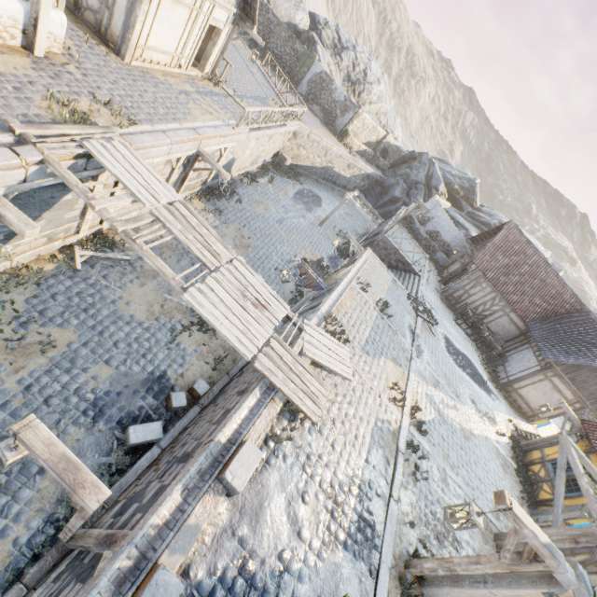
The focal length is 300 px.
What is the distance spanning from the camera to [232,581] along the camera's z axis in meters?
4.36

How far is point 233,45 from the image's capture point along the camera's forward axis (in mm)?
22562

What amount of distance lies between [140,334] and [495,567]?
385 inches

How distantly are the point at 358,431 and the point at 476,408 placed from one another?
9.17 m

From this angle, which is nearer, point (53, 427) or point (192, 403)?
point (53, 427)

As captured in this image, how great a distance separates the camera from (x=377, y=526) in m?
6.57

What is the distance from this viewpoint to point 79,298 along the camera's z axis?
27.6 ft

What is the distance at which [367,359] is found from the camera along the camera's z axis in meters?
10.1

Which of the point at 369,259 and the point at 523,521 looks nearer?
the point at 523,521

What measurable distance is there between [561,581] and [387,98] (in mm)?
46579

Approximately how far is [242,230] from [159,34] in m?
7.98

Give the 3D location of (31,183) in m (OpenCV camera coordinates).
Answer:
(-5.54, -2.39, 6.18)

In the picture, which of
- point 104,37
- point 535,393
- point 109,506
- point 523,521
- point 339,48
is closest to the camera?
point 523,521

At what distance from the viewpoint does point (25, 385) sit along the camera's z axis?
663 cm

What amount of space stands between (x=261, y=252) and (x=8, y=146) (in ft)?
34.4

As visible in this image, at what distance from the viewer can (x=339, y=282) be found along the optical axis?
1260cm

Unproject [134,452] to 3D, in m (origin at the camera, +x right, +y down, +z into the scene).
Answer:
(-3.97, 3.75, 7.24)

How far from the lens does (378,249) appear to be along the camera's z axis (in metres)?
21.1

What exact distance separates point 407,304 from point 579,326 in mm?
11843

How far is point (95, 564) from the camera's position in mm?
4414

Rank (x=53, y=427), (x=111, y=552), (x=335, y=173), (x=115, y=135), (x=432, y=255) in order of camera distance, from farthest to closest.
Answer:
(x=335, y=173) → (x=432, y=255) → (x=115, y=135) → (x=53, y=427) → (x=111, y=552)

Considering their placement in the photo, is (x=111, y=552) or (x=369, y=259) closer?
(x=111, y=552)

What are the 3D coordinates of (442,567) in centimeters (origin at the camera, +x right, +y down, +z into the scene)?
(285, 532, 590)
